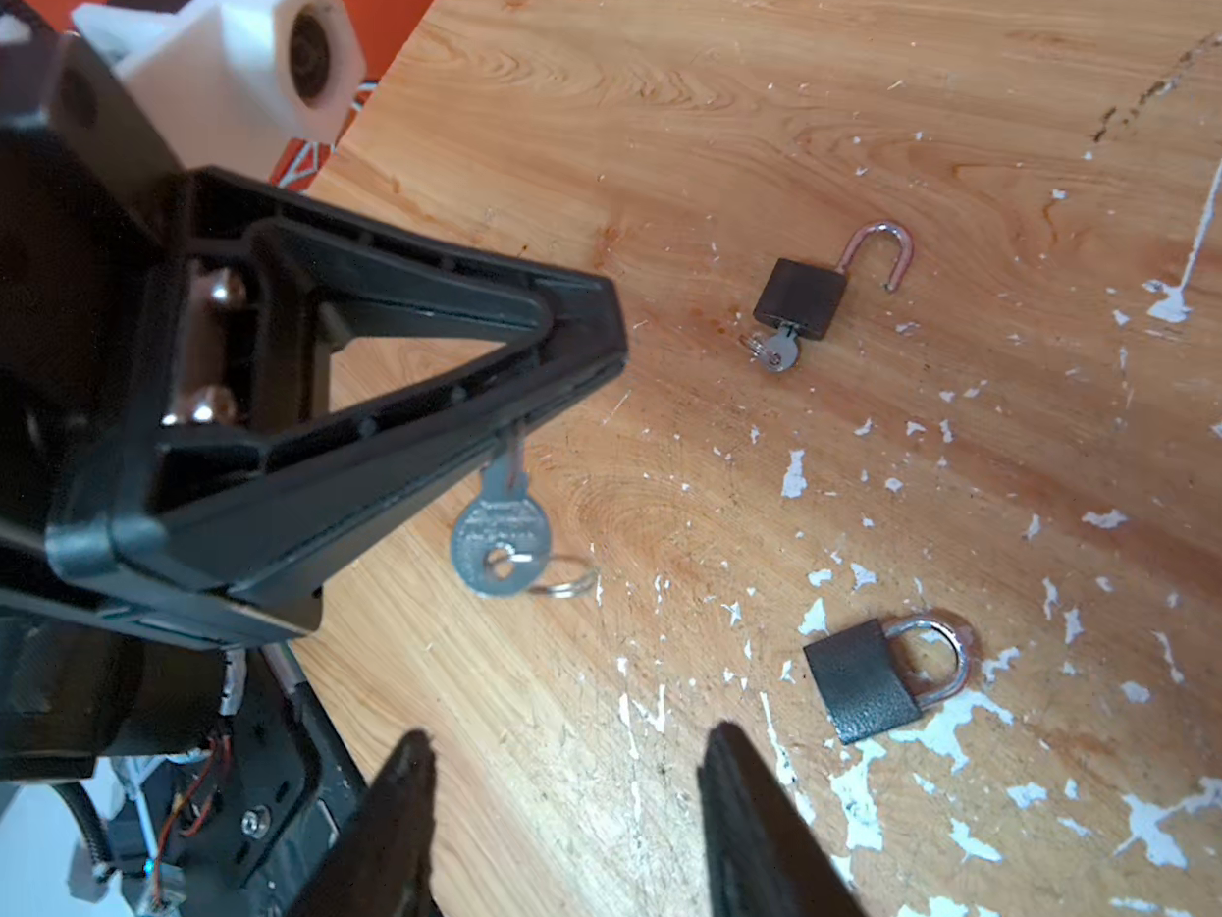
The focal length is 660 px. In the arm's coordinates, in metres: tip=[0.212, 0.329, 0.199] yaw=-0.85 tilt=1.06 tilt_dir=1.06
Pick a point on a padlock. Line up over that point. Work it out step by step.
Padlock: at (865, 693)
Where the gripper would land: (831, 757)
Offset right in the picture ≈ 0.017 m
Offset up in the picture ≈ 0.018 m
Picture right, in the arm's axes = (cos(yaw), sin(yaw)) = (cos(-0.85), sin(-0.85)) = (0.660, -0.751)
Picture up, in the arm's axes = (-sin(yaw), cos(yaw)) = (0.751, 0.660)
Move = offset right · picture right + offset up · picture up = 0.017 · (0.660, -0.751) + 0.018 · (0.751, 0.660) = (0.025, -0.001) m
Target = tip + move = (0.212, 0.329) + (0.025, -0.001) = (0.237, 0.328) m
Distance to move = √(0.025² + (-0.001)²) = 0.025 m
Lined up already (within 0.02 m)? 0.025 ≥ 0.02, so no
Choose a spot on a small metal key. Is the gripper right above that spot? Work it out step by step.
Small metal key: at (499, 542)
Where the gripper would land: (831, 757)
Offset right in the picture ≈ -0.009 m
Offset up in the picture ≈ 0.029 m
Picture right, in the arm's axes = (cos(yaw), sin(yaw)) = (cos(-0.85), sin(-0.85)) = (0.660, -0.751)
Picture up, in the arm's axes = (-sin(yaw), cos(yaw)) = (0.751, 0.660)
Move = offset right · picture right + offset up · picture up = -0.009 · (0.660, -0.751) + 0.029 · (0.751, 0.660) = (0.016, 0.026) m
Target = tip + move = (0.212, 0.329) + (0.016, 0.026) = (0.228, 0.355) m
Distance to move = √(0.016² + 0.026²) = 0.031 m
Lined up (within 0.02 m)? 0.031 ≥ 0.02, so no
